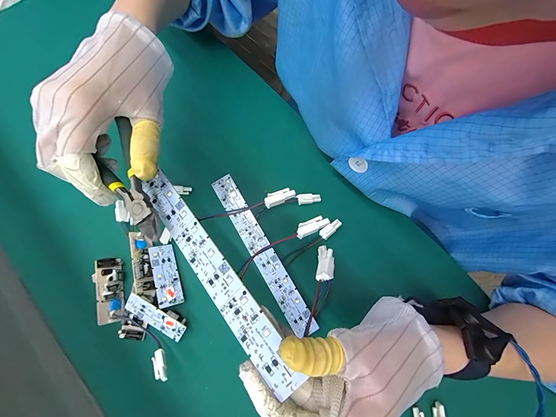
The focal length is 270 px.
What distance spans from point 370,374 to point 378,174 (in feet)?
0.558

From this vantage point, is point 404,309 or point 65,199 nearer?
point 404,309

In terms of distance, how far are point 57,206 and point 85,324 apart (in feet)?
0.486

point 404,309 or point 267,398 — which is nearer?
point 267,398

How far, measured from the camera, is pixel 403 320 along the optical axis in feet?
0.606

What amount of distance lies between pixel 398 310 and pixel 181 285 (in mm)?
210

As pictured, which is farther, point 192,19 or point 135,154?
point 192,19

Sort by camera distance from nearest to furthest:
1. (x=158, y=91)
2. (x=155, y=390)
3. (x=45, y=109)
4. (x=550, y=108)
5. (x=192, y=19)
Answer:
(x=550, y=108) → (x=45, y=109) → (x=158, y=91) → (x=155, y=390) → (x=192, y=19)

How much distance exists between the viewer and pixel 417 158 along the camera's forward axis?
19.8 cm

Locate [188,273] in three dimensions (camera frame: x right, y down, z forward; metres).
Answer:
(-0.097, 0.070, 0.291)

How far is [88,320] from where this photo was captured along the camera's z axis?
0.896 ft

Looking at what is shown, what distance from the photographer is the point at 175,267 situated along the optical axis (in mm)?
292

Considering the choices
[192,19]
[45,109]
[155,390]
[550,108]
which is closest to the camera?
[550,108]

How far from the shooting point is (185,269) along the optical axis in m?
0.293

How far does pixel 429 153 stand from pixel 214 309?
243mm

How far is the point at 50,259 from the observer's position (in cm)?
28.7

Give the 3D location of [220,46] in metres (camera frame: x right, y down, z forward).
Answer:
(-0.078, -0.218, 0.363)

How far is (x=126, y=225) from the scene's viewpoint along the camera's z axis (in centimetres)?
30.4

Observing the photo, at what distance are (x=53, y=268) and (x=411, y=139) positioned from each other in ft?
1.188

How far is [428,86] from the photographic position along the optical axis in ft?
0.658

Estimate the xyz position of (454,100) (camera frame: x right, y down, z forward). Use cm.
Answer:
(13.0, -7.9, 19.9)

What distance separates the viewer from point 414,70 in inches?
7.90

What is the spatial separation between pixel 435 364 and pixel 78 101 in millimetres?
288
